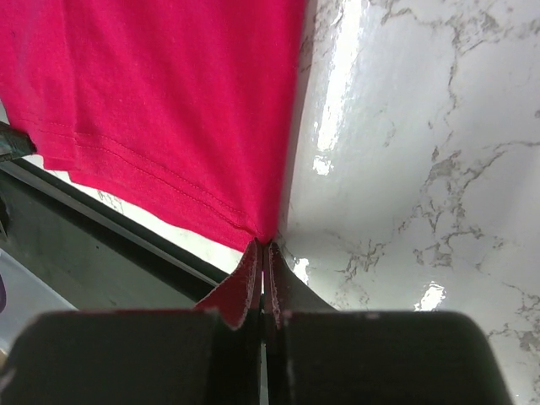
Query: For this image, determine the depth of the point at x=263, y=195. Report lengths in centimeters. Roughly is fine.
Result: 13 cm
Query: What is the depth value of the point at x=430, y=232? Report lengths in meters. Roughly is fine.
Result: 0.11 m
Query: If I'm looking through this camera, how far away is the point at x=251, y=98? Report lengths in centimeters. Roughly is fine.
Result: 12 cm
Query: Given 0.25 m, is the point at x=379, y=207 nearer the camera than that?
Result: yes
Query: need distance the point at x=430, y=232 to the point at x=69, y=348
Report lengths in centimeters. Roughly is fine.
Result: 11 cm
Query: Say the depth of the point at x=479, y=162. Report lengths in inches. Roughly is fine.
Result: 4 in
